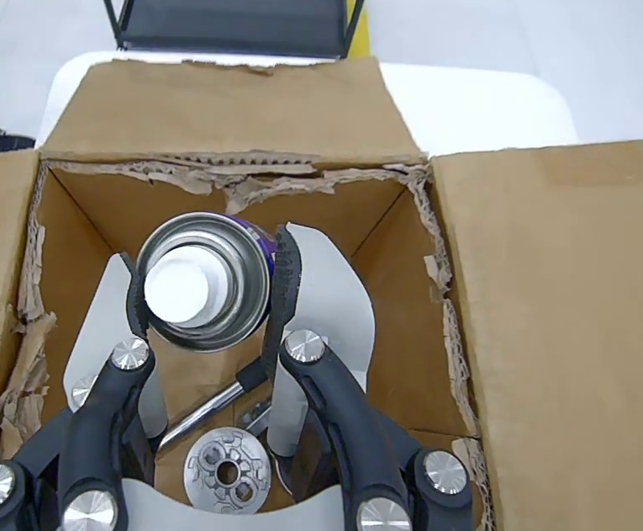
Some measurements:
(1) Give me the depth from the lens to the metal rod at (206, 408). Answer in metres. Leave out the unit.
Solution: 0.307
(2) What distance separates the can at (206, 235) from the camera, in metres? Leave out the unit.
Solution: 0.106
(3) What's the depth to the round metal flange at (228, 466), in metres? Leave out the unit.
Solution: 0.268
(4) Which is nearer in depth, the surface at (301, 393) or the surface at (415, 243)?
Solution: surface at (301, 393)
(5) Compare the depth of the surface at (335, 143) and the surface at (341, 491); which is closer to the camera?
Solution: surface at (341, 491)
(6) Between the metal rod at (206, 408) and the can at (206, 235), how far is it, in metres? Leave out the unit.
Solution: 0.242
